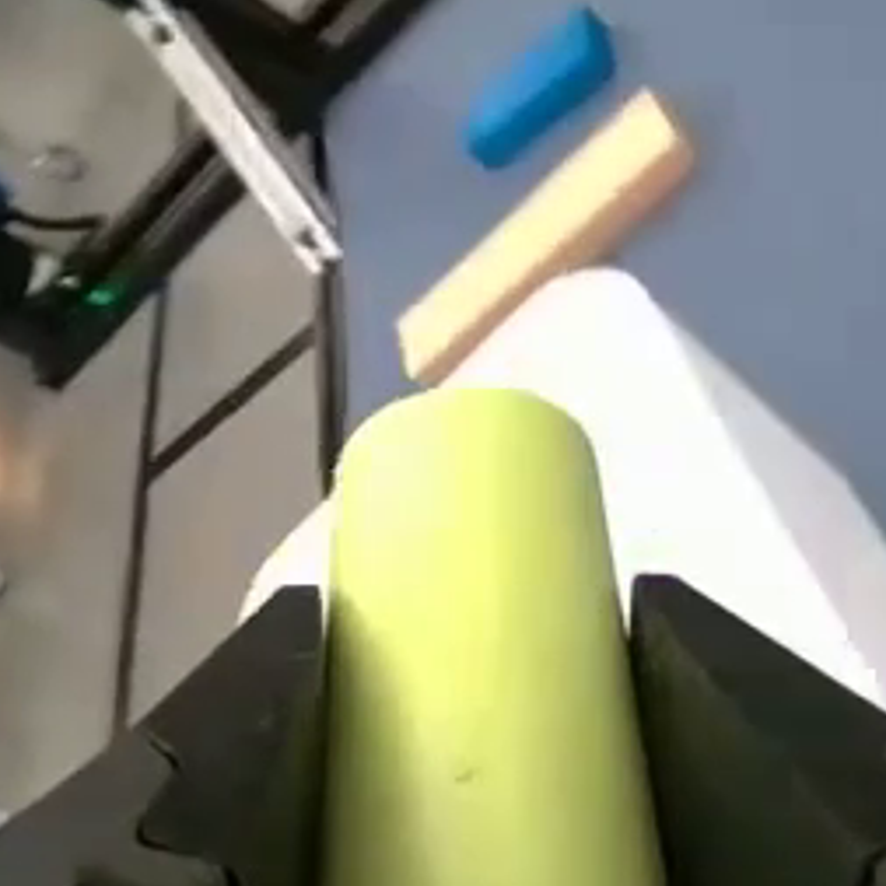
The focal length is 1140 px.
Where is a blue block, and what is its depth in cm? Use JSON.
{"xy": [544, 85], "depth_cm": 40.1}
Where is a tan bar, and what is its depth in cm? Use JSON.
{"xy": [544, 229], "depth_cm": 36.9}
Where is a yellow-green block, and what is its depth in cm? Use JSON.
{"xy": [488, 719], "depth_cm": 8.5}
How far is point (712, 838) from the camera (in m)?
0.081
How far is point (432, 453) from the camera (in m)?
0.105
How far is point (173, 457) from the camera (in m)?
2.243
